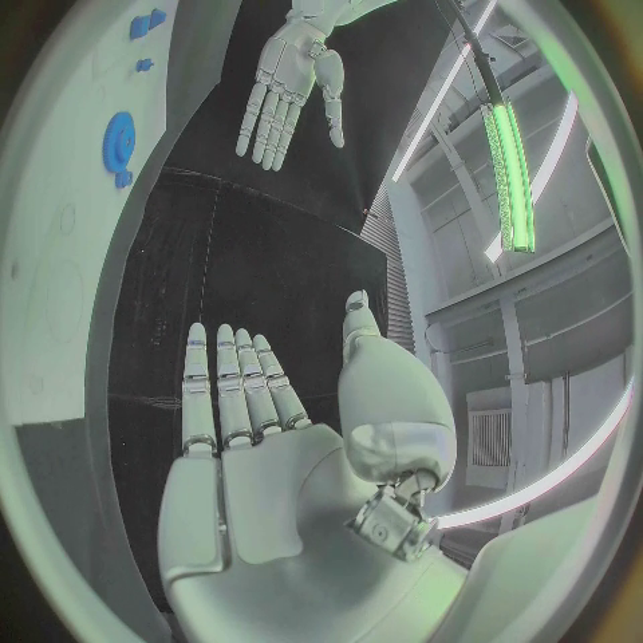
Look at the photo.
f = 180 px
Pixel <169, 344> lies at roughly 22.1 in from the camera.
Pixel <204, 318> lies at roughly 23.8 in from the camera.
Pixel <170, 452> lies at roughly 20.0 in from the camera.
